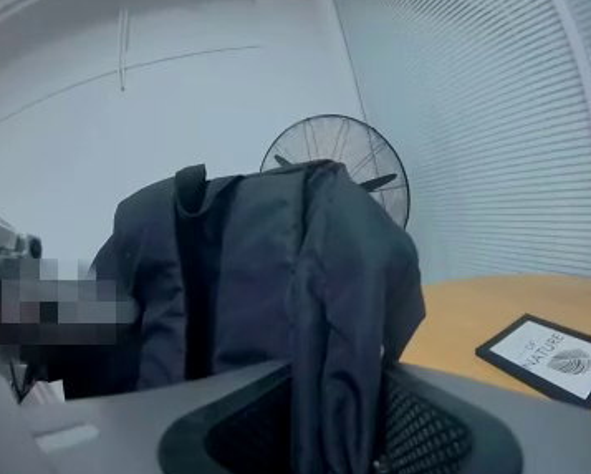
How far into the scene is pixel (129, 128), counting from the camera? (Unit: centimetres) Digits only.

129.8

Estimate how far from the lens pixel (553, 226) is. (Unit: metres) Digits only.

0.479

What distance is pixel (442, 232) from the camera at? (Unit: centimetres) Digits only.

95.3

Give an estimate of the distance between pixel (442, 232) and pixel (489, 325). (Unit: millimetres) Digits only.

665

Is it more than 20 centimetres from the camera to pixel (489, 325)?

Yes

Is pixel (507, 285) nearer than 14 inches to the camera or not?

No

